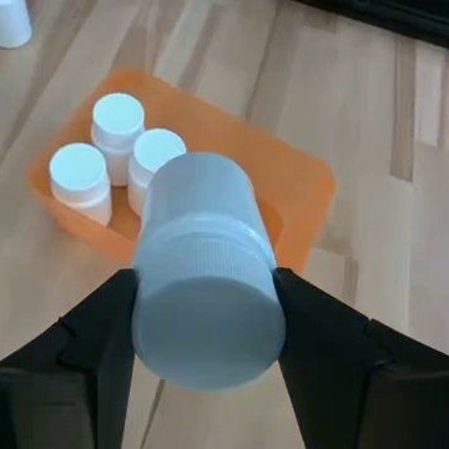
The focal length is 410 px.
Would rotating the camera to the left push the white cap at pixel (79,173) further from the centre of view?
No
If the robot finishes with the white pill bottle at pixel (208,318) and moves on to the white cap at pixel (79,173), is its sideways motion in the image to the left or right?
Left
